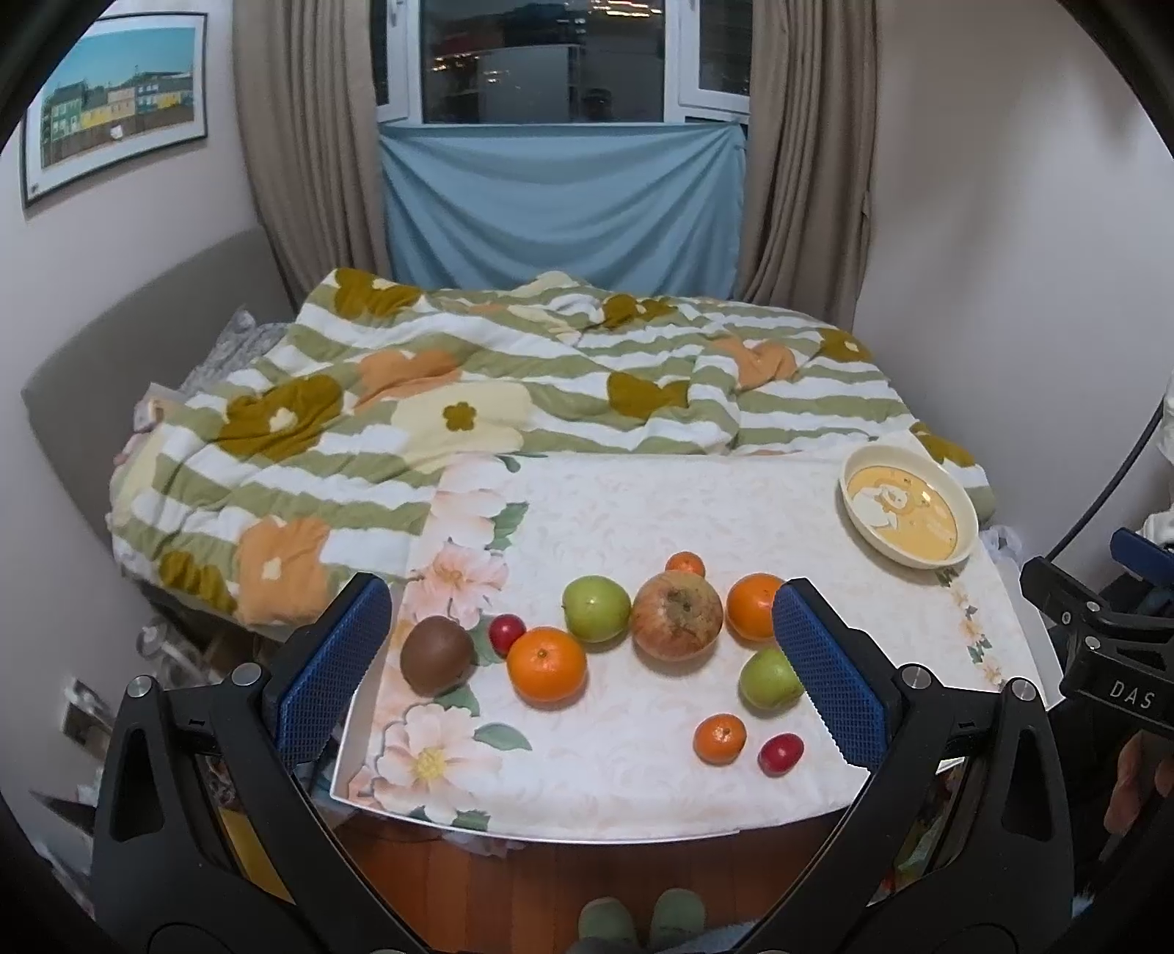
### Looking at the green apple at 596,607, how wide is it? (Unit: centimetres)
5.3 cm

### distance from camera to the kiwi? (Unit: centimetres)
30.1 cm

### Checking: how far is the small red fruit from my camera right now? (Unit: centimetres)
33.0 cm

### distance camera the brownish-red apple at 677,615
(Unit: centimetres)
30.5 cm

